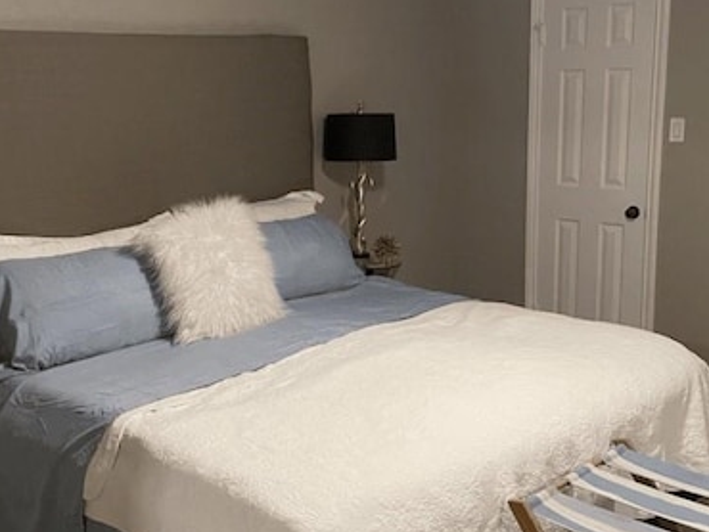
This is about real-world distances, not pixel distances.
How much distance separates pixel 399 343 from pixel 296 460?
0.91 m

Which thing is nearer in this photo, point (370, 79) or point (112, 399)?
point (112, 399)

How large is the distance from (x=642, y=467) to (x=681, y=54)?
7.82 feet

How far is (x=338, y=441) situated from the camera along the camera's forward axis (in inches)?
86.4

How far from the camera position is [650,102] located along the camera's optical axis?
4310 millimetres

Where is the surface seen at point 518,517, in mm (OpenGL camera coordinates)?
(373, -573, -2118)

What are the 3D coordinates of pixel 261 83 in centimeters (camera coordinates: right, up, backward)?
(-39, 76, -395)

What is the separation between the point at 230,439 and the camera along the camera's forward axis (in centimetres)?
221

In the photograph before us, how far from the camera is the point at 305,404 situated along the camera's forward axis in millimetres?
2418

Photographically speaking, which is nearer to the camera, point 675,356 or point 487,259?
point 675,356

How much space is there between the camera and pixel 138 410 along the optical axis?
7.89 feet

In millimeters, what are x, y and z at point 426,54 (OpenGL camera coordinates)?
(369, 1086, -4867)

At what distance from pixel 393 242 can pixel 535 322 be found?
137cm

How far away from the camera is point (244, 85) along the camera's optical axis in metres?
3.88

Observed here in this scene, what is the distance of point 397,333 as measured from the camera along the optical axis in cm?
308

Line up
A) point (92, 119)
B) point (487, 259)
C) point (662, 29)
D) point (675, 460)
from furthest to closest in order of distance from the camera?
1. point (487, 259)
2. point (662, 29)
3. point (92, 119)
4. point (675, 460)

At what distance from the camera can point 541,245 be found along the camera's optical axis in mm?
4848

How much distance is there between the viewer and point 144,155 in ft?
11.7

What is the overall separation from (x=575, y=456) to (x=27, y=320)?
164 cm

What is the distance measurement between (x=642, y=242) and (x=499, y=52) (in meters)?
1.21

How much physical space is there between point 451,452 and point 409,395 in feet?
1.13

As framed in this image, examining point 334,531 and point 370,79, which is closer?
point 334,531

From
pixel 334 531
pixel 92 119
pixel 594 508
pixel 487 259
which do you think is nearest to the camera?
pixel 334 531
